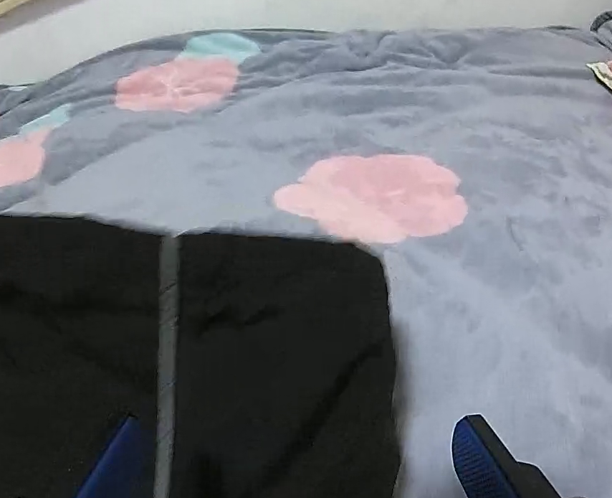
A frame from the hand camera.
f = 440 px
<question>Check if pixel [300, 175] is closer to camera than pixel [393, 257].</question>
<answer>no</answer>
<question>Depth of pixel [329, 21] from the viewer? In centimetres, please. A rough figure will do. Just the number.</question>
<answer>73</answer>
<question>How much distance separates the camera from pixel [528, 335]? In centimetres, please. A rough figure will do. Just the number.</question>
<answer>23</answer>
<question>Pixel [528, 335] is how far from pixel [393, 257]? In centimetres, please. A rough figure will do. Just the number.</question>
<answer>10</answer>
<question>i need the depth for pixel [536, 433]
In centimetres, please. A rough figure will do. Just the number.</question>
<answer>18</answer>
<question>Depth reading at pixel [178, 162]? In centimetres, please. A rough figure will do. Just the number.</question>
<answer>45</answer>
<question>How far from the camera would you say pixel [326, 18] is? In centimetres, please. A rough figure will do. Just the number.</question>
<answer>73</answer>
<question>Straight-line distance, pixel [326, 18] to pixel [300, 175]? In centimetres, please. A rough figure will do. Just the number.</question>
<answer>49</answer>
